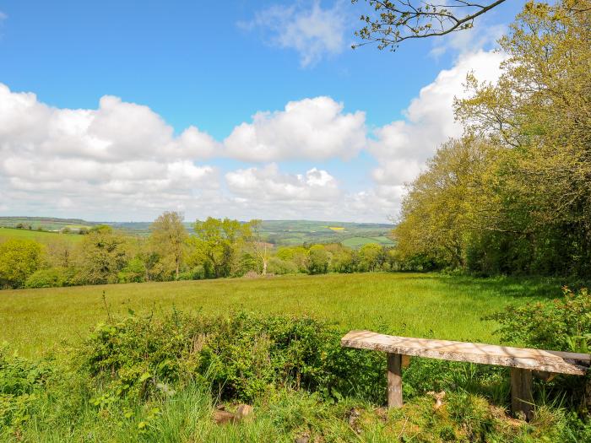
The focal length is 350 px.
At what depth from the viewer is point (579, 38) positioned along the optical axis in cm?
1529

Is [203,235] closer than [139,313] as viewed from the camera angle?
No

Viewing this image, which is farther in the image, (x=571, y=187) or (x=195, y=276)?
(x=195, y=276)

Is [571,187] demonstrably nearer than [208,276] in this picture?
Yes

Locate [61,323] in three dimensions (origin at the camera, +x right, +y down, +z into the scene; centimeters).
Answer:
(-981, 428, 1467)

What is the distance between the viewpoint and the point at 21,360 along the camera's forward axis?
6336 millimetres

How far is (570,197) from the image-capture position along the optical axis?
563 inches

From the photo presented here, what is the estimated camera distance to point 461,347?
4.34 m

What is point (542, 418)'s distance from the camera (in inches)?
147

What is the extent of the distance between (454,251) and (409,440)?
3826 centimetres

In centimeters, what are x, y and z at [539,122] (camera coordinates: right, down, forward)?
(1062, -431, 1527)

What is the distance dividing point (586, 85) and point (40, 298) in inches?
1494

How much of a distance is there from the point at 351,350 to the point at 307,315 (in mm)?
958

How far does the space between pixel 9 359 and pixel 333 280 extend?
29.1 metres

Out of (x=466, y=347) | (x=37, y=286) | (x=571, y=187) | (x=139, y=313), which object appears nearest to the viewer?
(x=466, y=347)

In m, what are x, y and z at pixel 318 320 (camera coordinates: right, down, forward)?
(0.39, 1.65, 5.86)

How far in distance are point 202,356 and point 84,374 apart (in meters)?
1.83

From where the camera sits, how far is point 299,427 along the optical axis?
4148mm

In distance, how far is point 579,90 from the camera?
13031mm

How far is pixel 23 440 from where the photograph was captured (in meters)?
4.20

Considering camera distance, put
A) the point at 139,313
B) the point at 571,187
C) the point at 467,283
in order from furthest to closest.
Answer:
the point at 467,283 > the point at 571,187 > the point at 139,313

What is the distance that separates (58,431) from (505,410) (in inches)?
210

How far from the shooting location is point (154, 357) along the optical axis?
5387 mm
